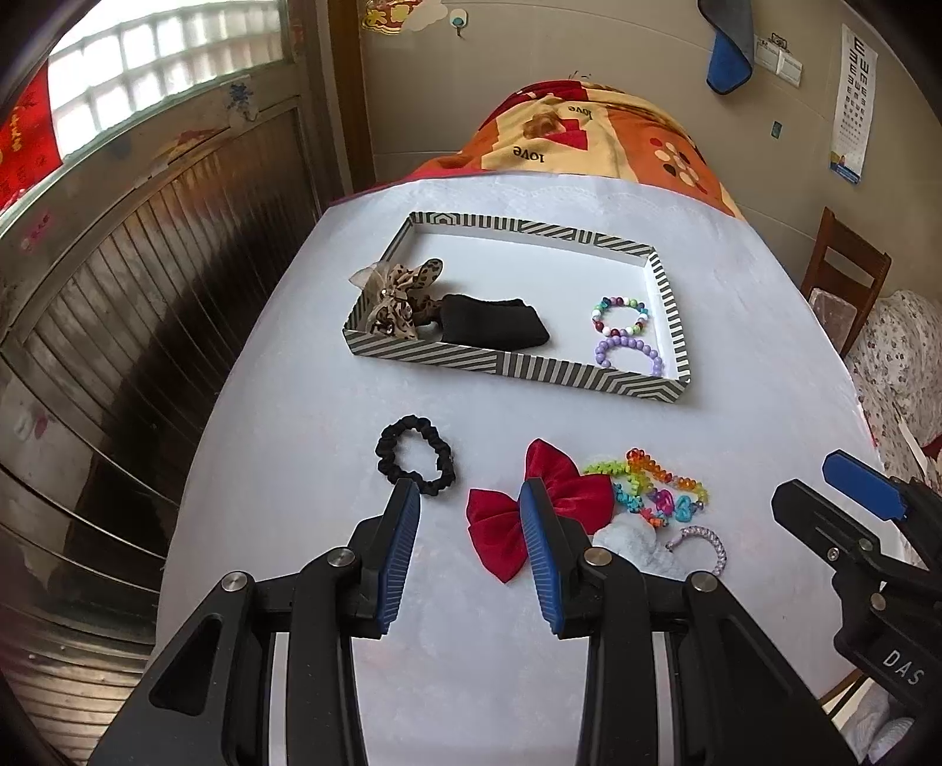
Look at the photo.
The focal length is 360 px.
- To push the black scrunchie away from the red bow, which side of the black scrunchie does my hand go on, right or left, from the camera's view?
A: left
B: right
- B
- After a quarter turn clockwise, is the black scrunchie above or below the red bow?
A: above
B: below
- A
